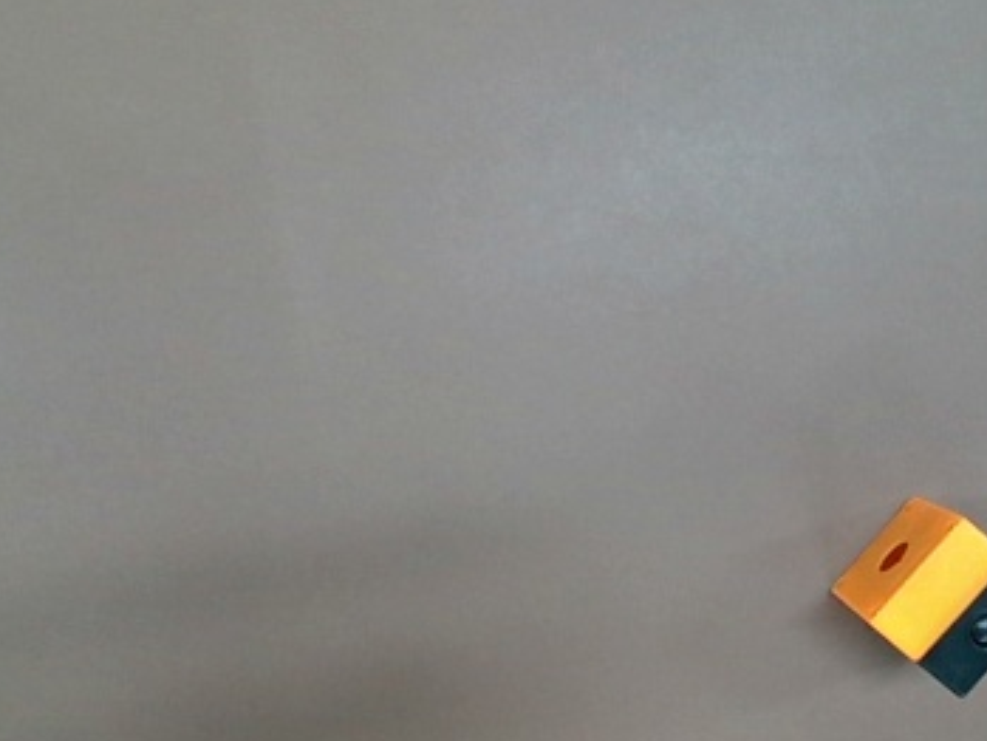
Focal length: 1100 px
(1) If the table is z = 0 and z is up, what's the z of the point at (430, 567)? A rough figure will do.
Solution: 0 cm.
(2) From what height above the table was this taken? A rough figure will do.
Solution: 62 cm.
